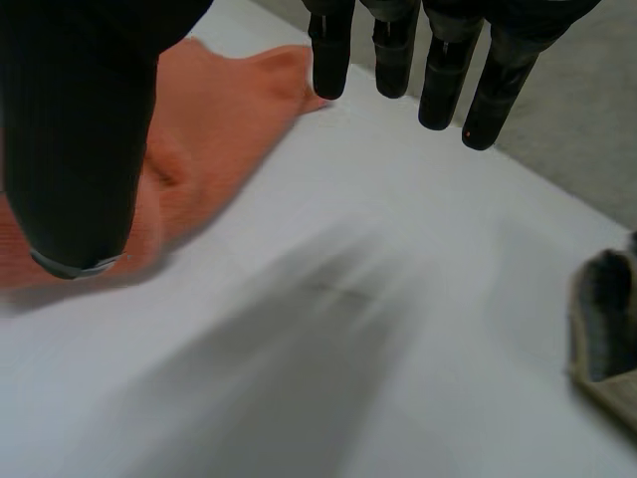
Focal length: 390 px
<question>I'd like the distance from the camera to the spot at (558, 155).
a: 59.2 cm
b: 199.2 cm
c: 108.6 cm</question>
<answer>a</answer>
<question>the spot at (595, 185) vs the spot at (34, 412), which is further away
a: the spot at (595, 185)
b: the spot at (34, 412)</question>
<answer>a</answer>
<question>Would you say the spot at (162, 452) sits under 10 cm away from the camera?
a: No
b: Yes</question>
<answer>a</answer>
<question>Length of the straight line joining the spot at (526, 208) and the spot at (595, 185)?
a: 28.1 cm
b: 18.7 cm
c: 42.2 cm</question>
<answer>b</answer>
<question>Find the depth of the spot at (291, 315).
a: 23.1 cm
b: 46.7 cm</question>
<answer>a</answer>
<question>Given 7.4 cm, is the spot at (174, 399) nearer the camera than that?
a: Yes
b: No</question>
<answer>b</answer>
